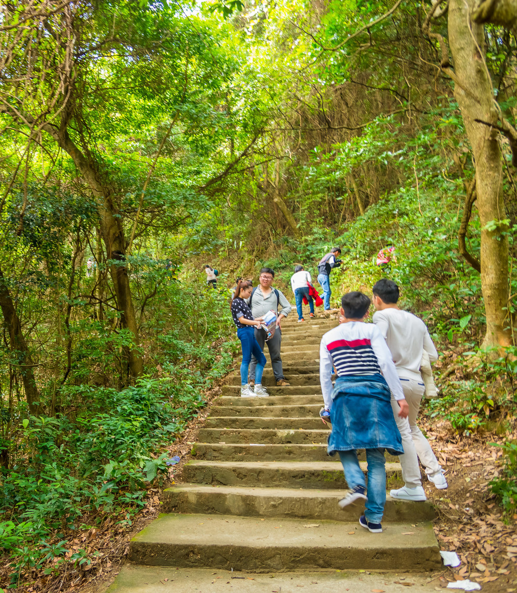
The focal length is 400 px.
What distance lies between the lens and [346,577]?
277 centimetres

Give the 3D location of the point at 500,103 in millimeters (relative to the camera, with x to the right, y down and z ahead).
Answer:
(3451, -2745, 5742)

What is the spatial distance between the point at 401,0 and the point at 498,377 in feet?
15.7

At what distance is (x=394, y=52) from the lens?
324 inches

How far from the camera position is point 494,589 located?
95.8 inches

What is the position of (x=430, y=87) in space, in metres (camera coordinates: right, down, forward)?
(3.53, -4.27, 8.24)

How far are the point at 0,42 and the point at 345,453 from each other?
636 cm

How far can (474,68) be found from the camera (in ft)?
14.9

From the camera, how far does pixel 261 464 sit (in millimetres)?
4133

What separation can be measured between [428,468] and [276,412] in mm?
2093

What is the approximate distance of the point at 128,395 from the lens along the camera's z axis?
224 inches

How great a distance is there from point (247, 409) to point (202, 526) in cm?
200

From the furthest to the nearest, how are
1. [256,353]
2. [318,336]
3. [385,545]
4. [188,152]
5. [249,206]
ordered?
[249,206] → [188,152] → [318,336] → [256,353] → [385,545]

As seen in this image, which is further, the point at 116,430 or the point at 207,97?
the point at 207,97

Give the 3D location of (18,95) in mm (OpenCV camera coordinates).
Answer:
(-3808, -3184, 6391)

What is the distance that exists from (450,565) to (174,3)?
9.38 metres

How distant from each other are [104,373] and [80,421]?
2.88m

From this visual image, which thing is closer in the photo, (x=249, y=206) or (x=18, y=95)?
(x=18, y=95)

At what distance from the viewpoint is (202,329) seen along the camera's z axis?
10.1m

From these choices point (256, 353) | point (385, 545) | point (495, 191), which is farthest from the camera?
point (256, 353)

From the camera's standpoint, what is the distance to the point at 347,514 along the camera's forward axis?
11.0ft

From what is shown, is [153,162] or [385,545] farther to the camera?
[153,162]

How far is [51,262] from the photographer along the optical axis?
6.84 metres
